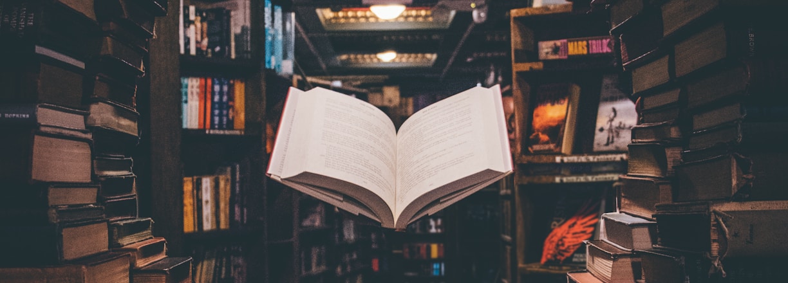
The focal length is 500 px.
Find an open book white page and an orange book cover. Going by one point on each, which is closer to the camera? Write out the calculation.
Open book white page: at (387, 157), depth: about 64.5 cm
Orange book cover: at (553, 118), depth: about 120.6 cm
Depths: 64.5 < 120.6
Answer: open book white page
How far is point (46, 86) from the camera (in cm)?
50.9
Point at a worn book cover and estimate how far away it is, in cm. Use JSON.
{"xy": [572, 226], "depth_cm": 122.6}
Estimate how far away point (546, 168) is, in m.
1.21
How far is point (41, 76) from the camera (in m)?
0.51
